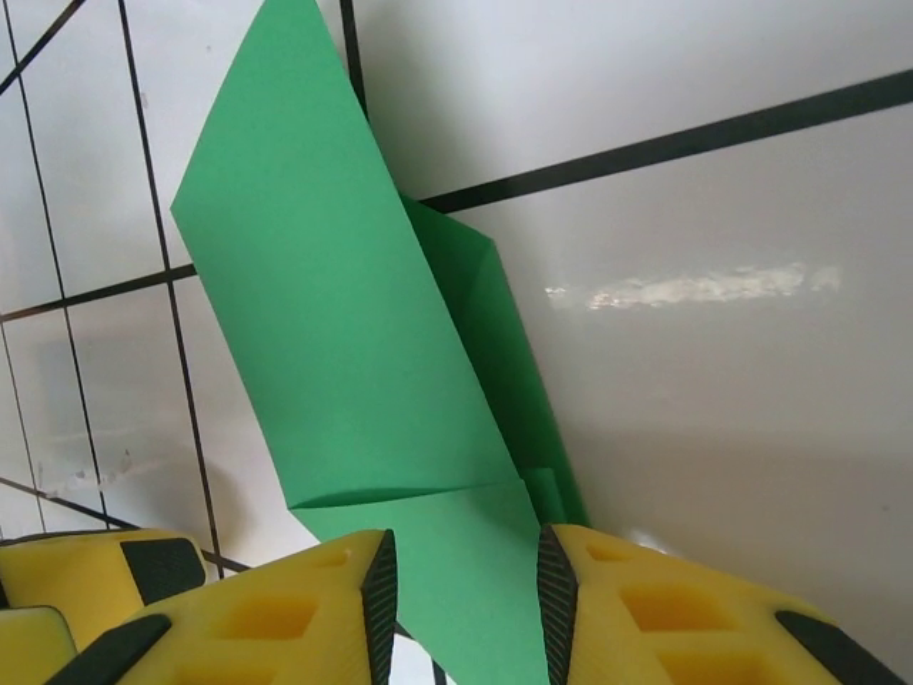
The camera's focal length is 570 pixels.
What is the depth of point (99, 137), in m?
0.203
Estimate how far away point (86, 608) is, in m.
0.165
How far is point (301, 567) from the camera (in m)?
0.075
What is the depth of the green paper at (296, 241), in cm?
12.7
